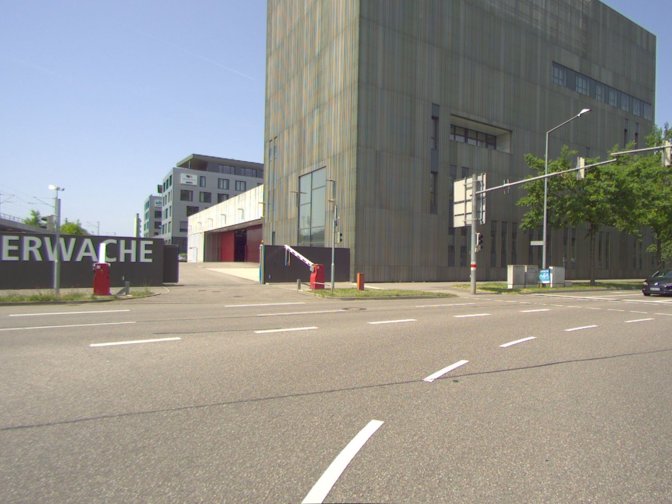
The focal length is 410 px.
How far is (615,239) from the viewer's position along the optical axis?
141 feet

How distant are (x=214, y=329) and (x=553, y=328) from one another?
24.5 feet

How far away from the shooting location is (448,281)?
86.6 feet

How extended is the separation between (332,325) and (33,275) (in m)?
16.1

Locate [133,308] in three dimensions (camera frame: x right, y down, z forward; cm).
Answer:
(-626, 168, 1301)

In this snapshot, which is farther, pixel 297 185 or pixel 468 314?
pixel 297 185

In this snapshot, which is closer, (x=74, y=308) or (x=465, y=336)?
(x=465, y=336)

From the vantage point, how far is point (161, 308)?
507 inches

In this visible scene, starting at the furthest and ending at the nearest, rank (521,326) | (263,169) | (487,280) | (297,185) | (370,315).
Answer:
(263,169) → (297,185) → (487,280) → (370,315) → (521,326)

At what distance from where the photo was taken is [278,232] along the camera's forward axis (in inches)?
1500

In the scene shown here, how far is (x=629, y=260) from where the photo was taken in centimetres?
4456

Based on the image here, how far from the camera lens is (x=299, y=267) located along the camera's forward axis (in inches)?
1004

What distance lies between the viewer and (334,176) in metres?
29.2

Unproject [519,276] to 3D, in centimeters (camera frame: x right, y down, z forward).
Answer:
(1109, 141, 2456)

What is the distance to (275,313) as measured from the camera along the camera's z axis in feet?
38.9

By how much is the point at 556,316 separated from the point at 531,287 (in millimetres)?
13281

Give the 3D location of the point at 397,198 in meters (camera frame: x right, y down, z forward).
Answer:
(4.32, -3.60, 28.70)

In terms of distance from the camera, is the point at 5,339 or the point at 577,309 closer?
the point at 5,339

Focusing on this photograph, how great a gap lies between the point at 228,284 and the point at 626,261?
43.8 metres

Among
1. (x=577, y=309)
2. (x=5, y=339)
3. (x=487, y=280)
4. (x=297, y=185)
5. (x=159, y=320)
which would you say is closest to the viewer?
(x=5, y=339)

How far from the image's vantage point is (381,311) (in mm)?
12234

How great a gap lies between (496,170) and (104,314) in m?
30.8

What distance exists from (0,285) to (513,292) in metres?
23.2
